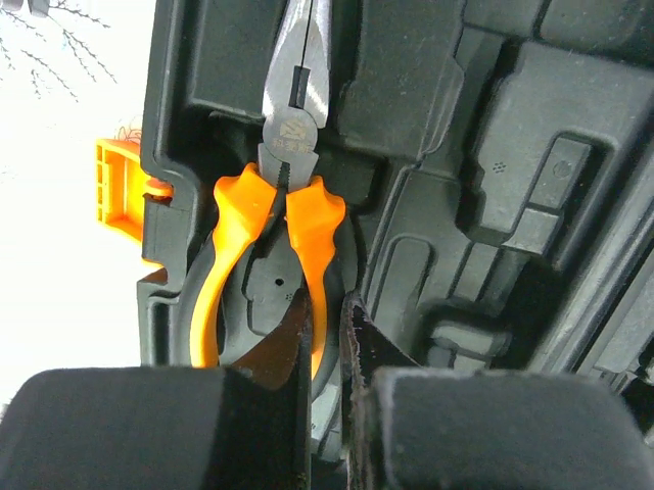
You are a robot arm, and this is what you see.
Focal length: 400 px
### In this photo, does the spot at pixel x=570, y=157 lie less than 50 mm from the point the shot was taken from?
No

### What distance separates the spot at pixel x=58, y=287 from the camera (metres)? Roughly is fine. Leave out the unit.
0.19

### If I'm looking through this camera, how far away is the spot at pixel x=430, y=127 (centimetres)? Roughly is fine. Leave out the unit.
12

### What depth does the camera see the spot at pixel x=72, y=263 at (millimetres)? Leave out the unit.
186

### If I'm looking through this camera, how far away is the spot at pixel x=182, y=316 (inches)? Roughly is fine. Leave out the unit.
6

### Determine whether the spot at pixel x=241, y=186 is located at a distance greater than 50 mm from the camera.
Yes

